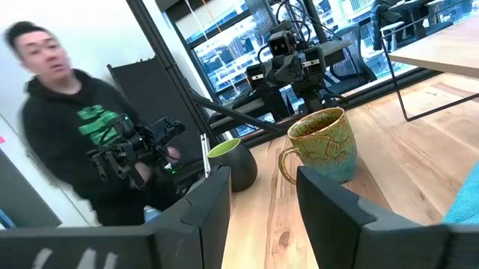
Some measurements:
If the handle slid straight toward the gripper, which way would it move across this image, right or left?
Left.
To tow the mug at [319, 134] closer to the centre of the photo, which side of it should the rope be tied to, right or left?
Left.
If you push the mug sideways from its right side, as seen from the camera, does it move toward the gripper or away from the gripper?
Toward the gripper.
